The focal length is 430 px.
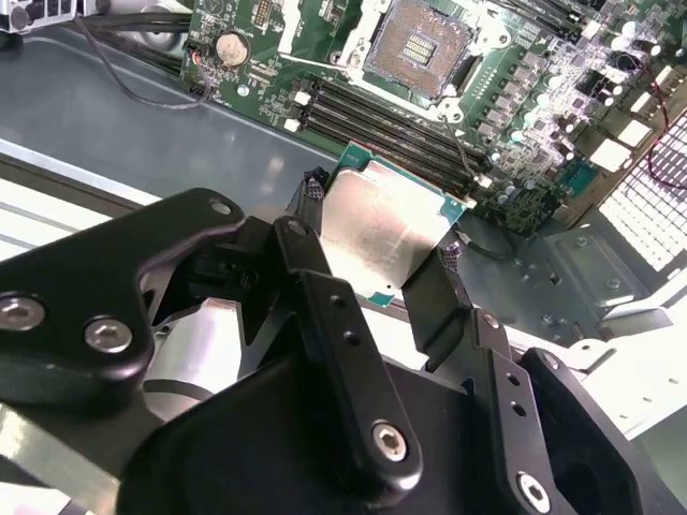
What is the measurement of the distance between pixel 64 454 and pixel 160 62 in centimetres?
31.1

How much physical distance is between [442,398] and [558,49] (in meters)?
0.279

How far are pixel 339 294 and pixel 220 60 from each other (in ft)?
0.835

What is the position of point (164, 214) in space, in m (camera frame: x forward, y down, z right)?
(0.095, -0.009, -0.040)

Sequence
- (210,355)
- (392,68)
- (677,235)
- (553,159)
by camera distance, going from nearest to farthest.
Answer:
(677,235) → (392,68) → (553,159) → (210,355)

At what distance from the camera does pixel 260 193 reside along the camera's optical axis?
24.3 cm

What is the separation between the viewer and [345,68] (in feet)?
0.917

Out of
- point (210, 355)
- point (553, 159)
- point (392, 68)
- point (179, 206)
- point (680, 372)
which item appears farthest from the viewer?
point (680, 372)

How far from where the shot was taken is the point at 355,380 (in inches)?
2.81

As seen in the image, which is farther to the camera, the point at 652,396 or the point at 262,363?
the point at 652,396

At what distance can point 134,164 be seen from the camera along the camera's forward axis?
21.5cm

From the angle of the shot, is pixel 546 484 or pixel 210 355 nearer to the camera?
pixel 546 484

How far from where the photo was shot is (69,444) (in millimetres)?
56

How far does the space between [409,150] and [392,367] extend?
0.255 metres

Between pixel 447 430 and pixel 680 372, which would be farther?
pixel 680 372

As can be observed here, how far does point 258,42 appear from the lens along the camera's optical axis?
11.06 inches

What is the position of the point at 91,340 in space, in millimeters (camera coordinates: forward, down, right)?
(62, 13, -37)

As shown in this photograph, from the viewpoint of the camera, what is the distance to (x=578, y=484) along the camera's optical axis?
0.302ft

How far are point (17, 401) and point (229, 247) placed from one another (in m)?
0.055

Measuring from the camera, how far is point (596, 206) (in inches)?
12.05

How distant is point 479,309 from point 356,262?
0.049m

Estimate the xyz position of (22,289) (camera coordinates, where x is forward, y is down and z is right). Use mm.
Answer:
(64, 5, -49)

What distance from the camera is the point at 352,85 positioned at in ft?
0.961
